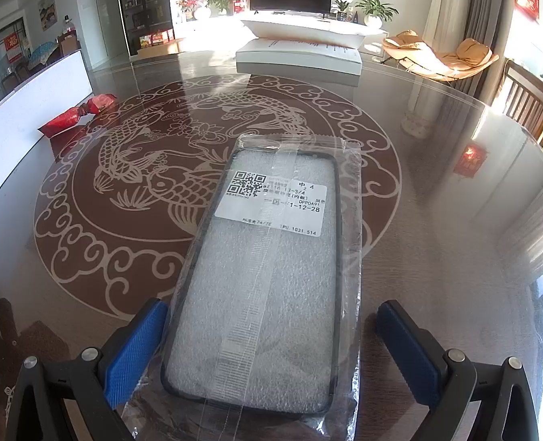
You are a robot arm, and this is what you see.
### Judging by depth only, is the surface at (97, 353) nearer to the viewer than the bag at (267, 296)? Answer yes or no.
yes

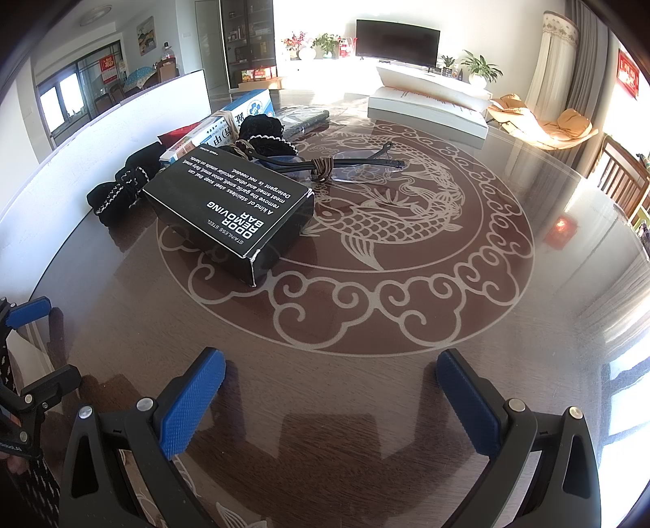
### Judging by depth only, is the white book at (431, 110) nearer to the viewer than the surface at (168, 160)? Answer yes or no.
no

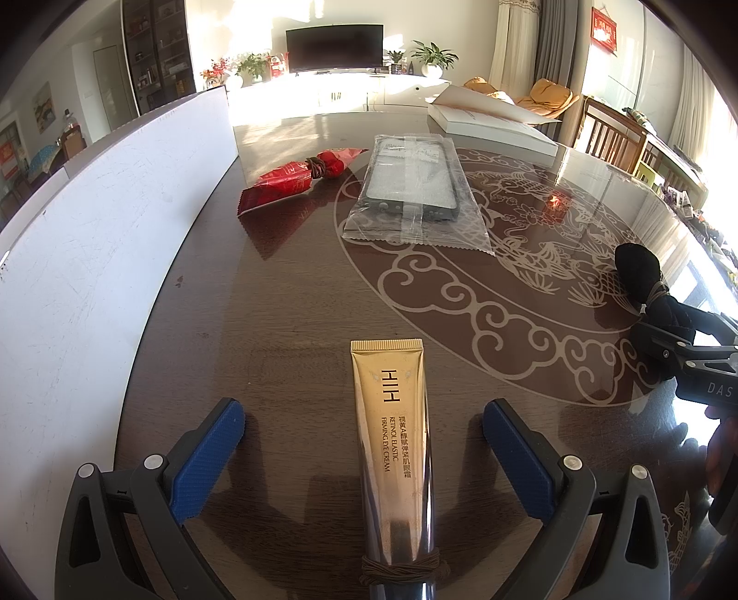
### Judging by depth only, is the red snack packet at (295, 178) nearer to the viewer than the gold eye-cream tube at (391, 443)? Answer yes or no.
no

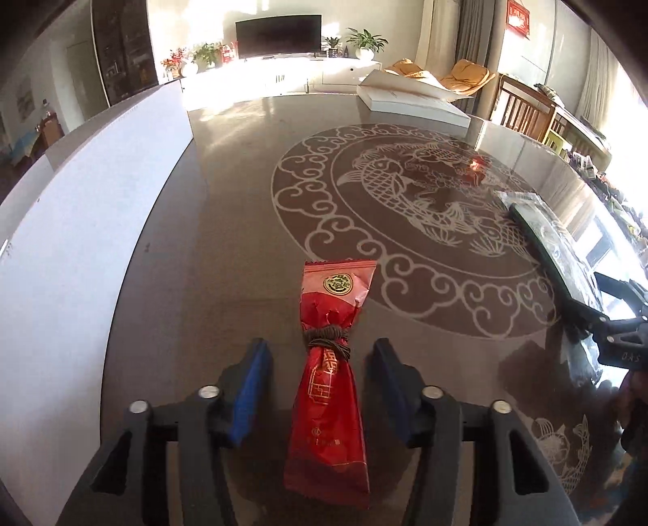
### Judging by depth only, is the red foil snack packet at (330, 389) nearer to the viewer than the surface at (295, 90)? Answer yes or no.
yes

